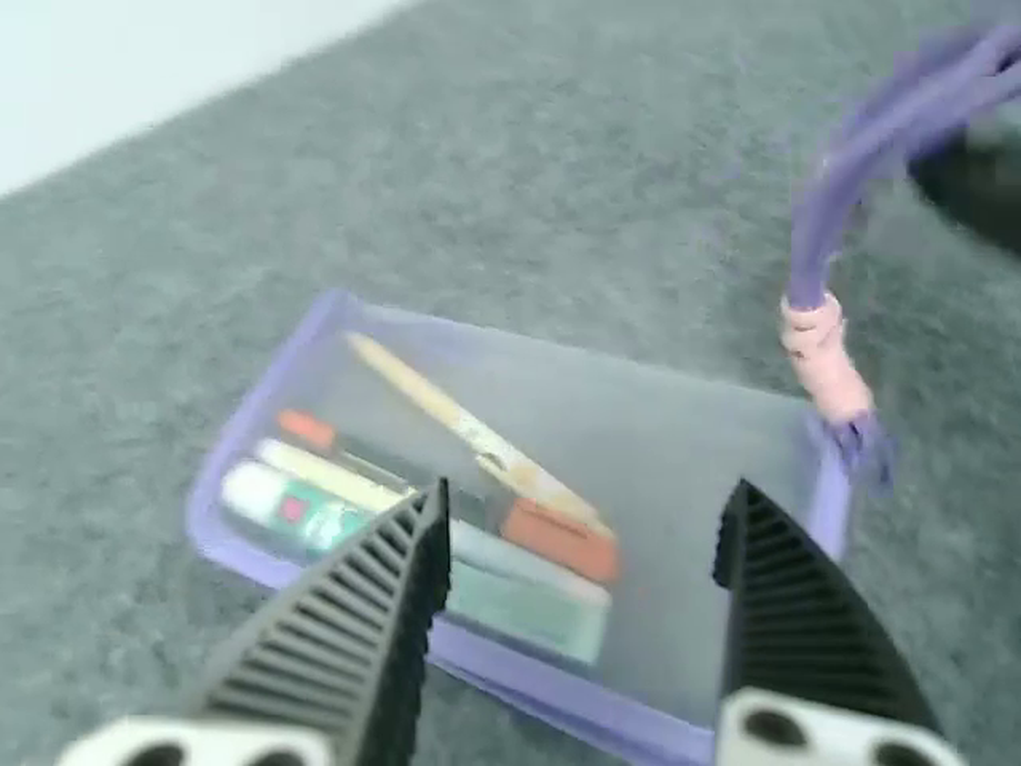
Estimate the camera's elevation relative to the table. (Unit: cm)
24.5
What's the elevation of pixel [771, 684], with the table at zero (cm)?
15.6
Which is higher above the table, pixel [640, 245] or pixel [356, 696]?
pixel [356, 696]
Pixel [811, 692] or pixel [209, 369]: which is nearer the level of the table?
pixel [209, 369]
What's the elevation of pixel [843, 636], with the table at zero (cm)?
15.2
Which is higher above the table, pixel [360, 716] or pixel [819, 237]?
pixel [360, 716]
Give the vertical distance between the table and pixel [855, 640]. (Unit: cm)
15.3
